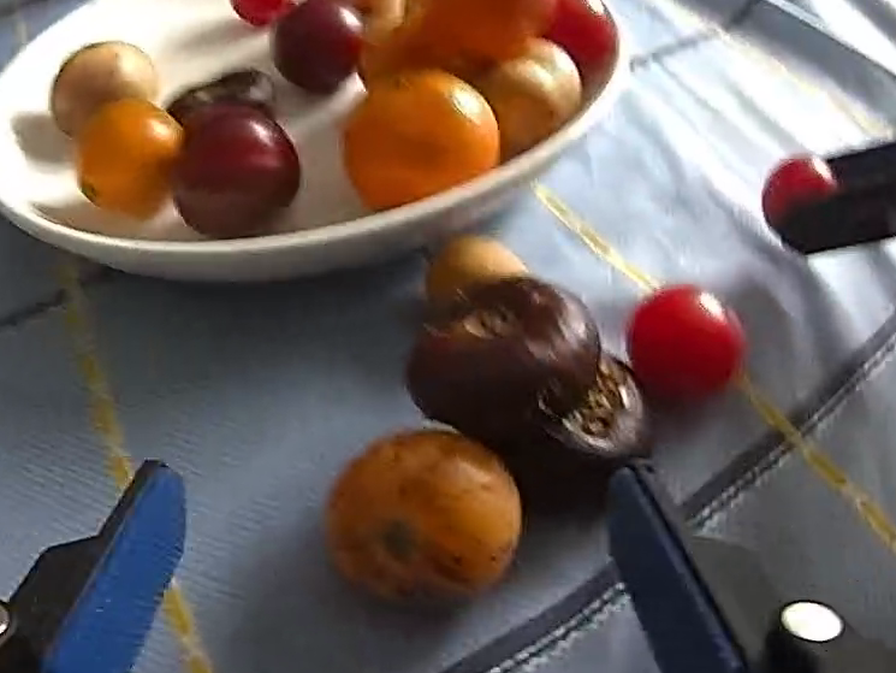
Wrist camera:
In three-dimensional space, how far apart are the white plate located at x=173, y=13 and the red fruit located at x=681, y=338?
29.3 cm

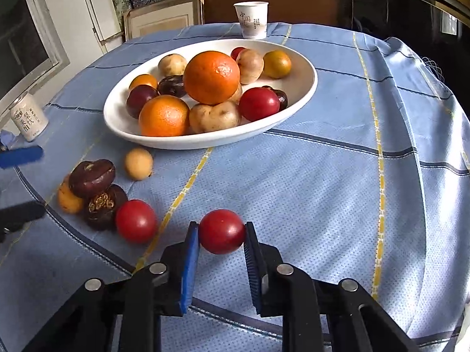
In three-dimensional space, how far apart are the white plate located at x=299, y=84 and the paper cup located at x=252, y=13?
26.1 cm

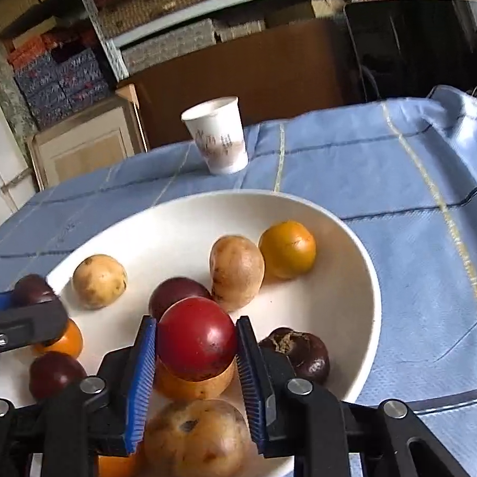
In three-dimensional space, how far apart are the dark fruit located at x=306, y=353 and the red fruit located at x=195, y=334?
6.0 cm

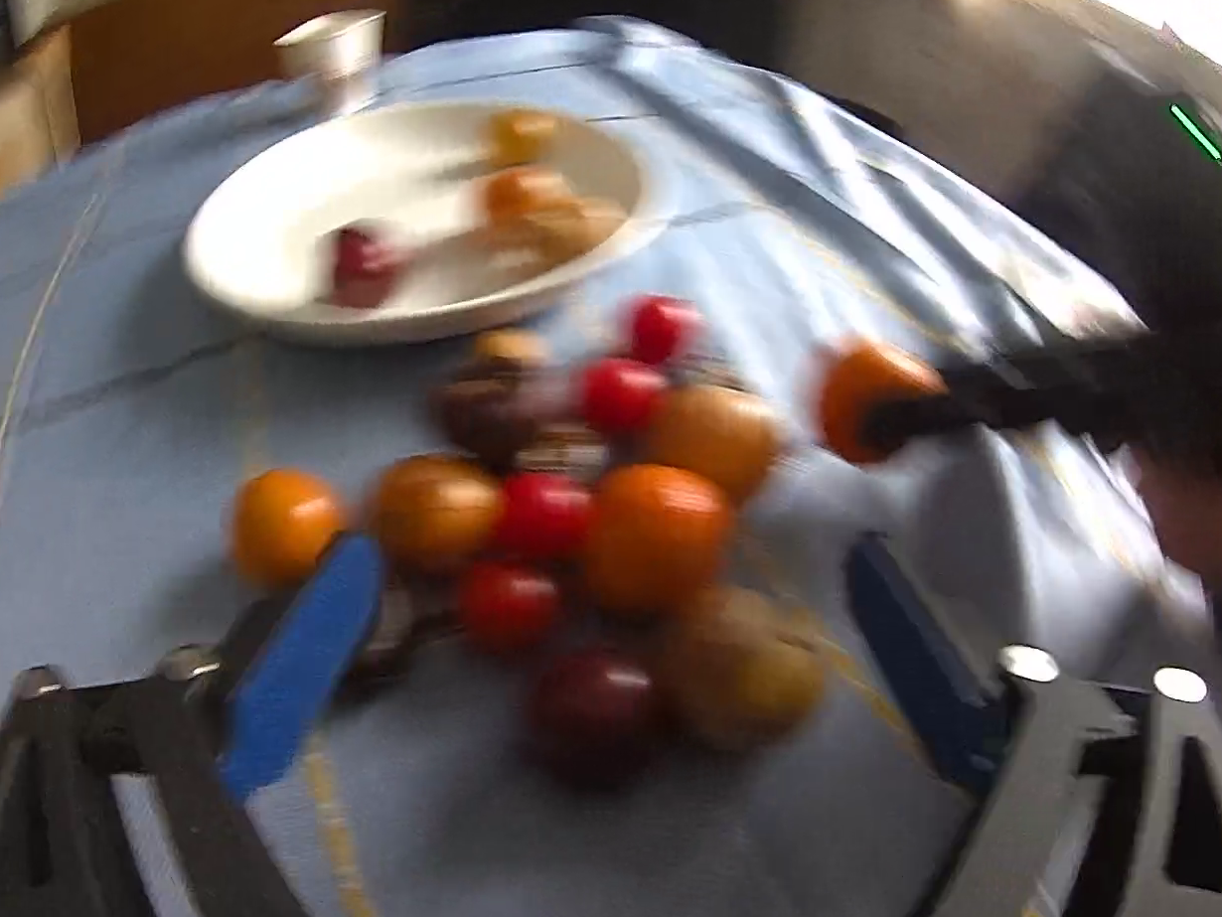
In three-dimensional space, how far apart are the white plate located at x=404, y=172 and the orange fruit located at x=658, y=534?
31.5 cm

